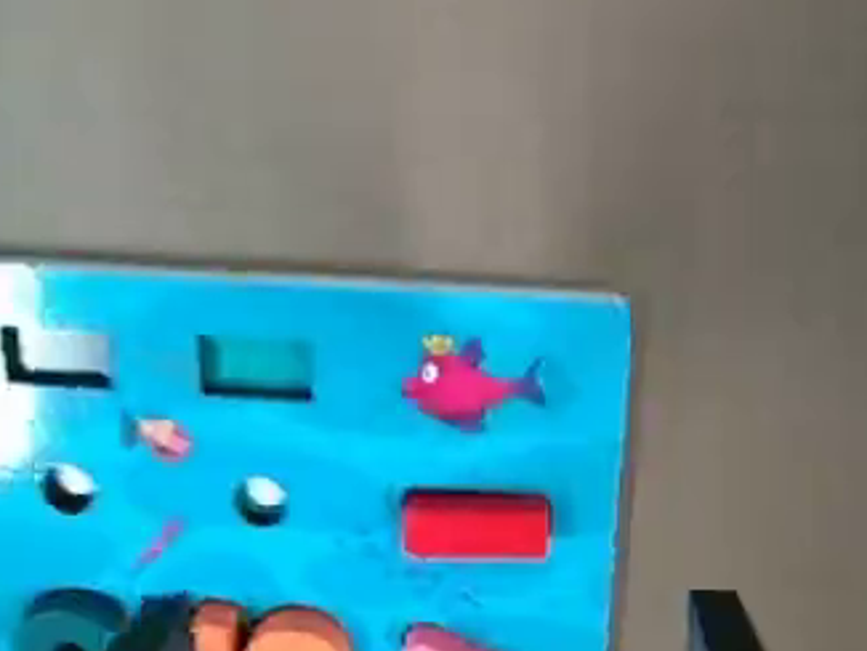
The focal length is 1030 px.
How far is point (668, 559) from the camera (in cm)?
23.7
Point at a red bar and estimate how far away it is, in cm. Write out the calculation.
Pixel: (480, 530)
Edge pixels: (402, 524), (551, 524)
Apparent size = 551 - 402 = 149 px
Real size ≈ 3.3 cm
Distance from the camera = focal length · real size / apparent size = 1030 · 3.3 / 149 = 22.8 cm
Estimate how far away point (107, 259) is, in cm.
22.2
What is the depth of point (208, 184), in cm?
21.6
